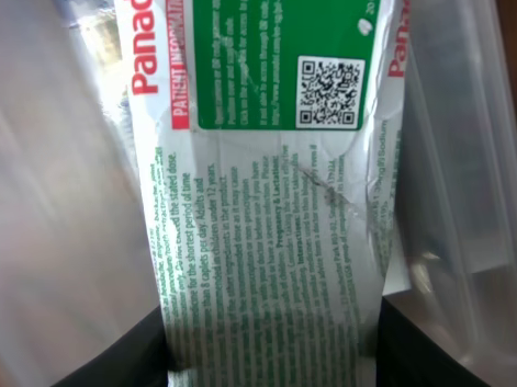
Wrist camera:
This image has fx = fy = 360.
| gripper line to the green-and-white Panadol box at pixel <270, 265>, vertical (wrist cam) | 28 millimetres up |
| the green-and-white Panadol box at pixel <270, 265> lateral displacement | 1 millimetre to the left |
